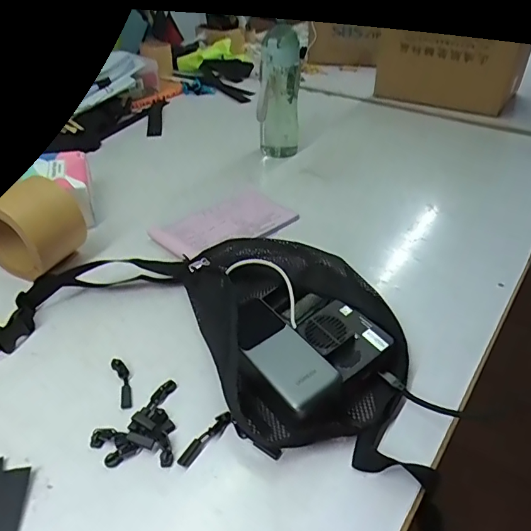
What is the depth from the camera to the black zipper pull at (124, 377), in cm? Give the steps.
Edge pixels: (117, 358), (129, 408)
Real size across the line of sight ≈ 4.9 cm
Size in the image = √((129 − 117)² + (408 − 358)²) = 51 px
Focal length ≈ 450 px
Depth = focal length × real size ÷ size in the image = 450 × 4.9 ÷ 51 = 43.2 cm
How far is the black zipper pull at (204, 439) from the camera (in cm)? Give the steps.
Edge pixels: (179, 465), (230, 414)
Real size across the line of sight ≈ 6.1 cm
Size in the image = √((230 − 179)² + (465 − 414)²) = 72 px
Depth = focal length × real size ÷ size in the image = 450 × 6.1 ÷ 72 = 38.1 cm
